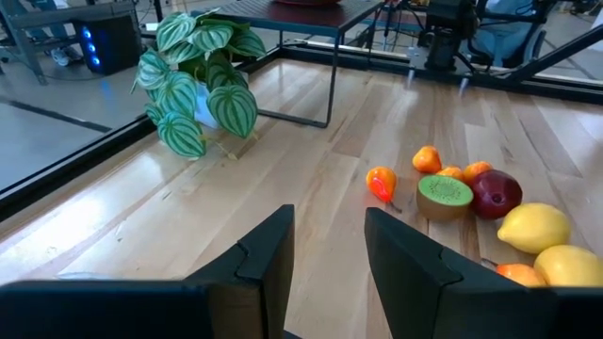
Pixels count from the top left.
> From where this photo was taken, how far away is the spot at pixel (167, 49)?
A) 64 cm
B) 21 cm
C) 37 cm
C) 37 cm
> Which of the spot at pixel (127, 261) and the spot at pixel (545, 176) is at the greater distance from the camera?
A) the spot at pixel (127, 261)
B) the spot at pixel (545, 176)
B) the spot at pixel (545, 176)
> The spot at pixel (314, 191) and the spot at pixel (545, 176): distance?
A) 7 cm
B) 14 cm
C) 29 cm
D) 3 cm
C) 29 cm
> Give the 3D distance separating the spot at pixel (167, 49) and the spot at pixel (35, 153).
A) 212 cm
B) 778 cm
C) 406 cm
A) 212 cm
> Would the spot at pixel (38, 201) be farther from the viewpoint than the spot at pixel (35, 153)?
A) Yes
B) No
B) No
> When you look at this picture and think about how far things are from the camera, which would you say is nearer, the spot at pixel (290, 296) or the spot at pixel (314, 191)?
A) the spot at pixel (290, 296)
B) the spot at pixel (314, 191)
A) the spot at pixel (290, 296)
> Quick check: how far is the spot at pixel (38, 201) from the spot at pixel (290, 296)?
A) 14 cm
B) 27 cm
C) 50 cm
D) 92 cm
B) 27 cm
